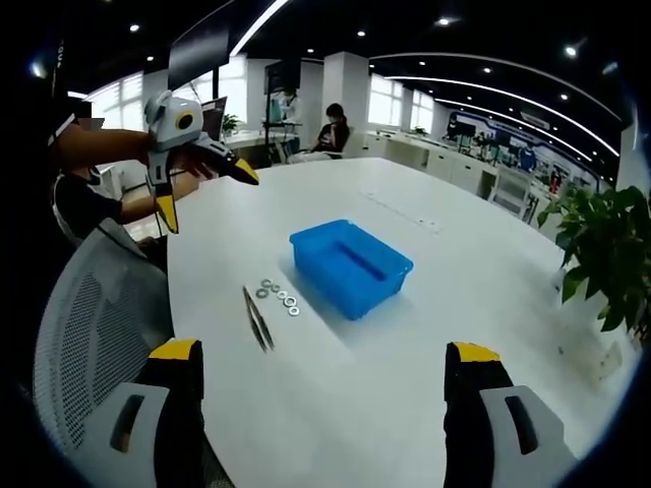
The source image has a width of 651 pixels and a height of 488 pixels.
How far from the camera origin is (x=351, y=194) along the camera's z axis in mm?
670

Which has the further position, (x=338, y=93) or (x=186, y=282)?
(x=338, y=93)

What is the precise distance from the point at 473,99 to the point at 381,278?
22.064 feet

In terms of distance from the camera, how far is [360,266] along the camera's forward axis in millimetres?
372

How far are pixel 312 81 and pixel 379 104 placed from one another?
1.827 meters

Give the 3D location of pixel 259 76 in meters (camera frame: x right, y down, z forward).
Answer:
(-1.273, -3.230, 2.936)

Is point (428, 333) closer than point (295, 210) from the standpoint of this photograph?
Yes

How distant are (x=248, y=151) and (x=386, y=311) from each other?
256.3 cm

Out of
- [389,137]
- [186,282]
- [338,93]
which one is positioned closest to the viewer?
[186,282]

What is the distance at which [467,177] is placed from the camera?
2013mm

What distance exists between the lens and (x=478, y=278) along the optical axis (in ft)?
1.184

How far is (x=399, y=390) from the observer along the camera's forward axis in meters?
0.195

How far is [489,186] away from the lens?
6.485 ft

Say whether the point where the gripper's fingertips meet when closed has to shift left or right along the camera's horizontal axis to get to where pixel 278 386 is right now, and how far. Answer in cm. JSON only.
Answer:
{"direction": "left", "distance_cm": 5.8}

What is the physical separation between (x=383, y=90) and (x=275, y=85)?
13.572 ft

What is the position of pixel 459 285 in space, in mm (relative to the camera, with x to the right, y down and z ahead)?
(246, 69, 344)

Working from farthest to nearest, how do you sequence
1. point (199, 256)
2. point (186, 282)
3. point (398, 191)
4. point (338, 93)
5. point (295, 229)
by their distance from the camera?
point (338, 93), point (398, 191), point (295, 229), point (199, 256), point (186, 282)

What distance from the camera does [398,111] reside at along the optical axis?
4794 mm

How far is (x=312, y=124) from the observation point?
4.122 meters

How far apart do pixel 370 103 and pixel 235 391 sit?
5642 millimetres

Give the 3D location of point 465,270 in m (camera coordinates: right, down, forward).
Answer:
(0.286, 0.047, 0.380)

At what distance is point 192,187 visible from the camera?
0.671m

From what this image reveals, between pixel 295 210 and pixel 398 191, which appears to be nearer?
pixel 295 210

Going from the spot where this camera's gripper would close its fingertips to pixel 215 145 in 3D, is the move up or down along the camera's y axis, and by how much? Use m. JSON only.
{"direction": "up", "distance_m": 0.216}

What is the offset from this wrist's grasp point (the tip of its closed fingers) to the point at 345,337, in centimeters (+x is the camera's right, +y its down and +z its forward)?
(1.9, 5.2, 13.2)

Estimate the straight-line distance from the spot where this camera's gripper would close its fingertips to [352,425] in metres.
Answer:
0.126

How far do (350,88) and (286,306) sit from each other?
467.5 centimetres
